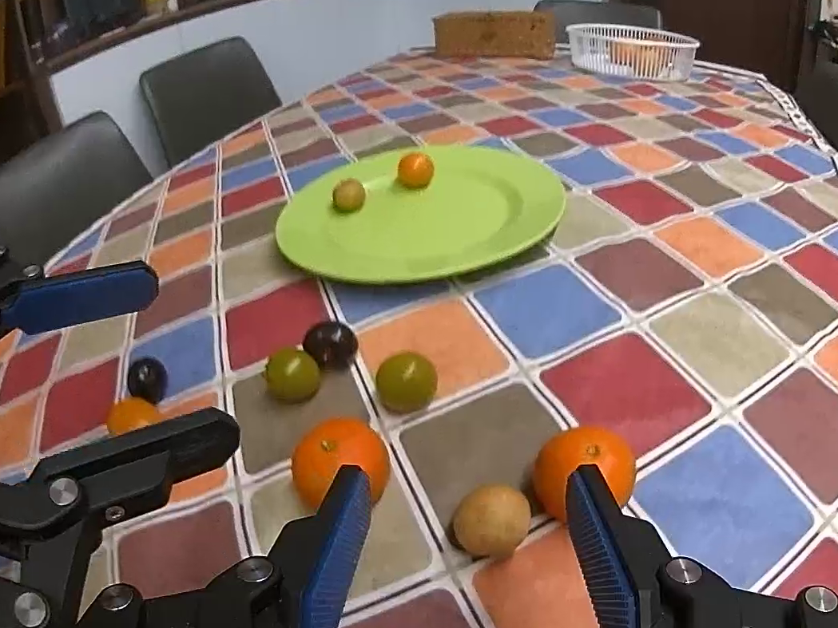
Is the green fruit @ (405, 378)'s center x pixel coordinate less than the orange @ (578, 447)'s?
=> Yes
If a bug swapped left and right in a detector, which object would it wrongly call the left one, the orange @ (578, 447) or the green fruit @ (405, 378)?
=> The orange
